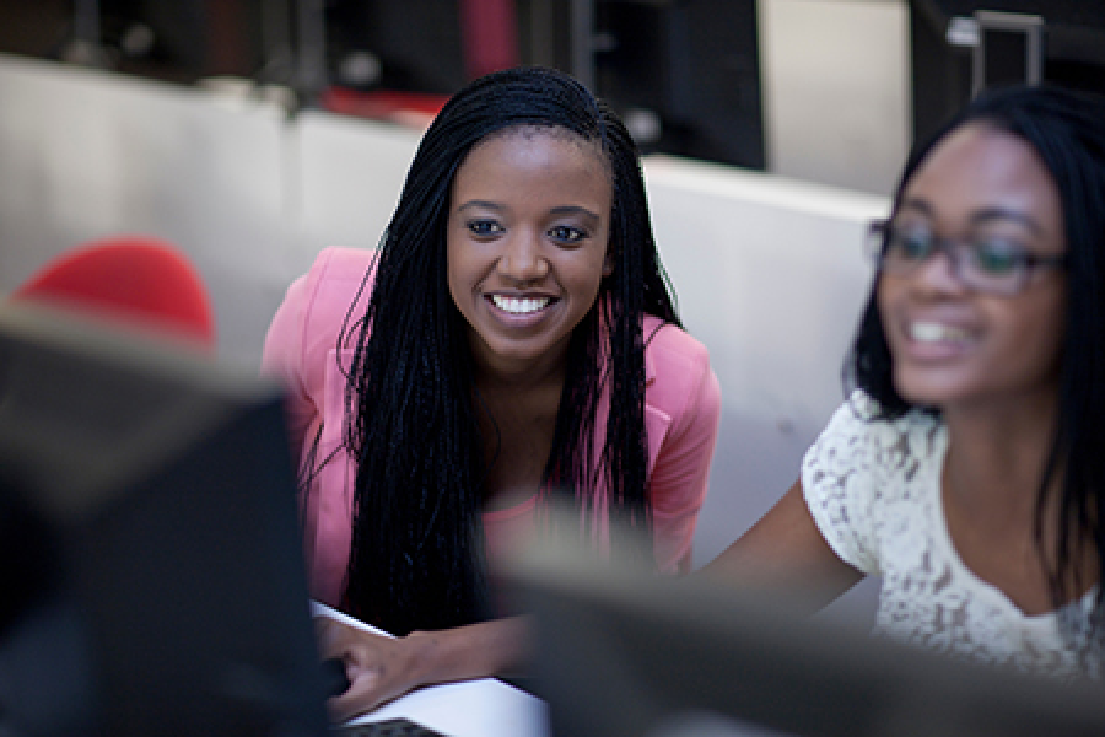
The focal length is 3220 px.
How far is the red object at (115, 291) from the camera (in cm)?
285.9
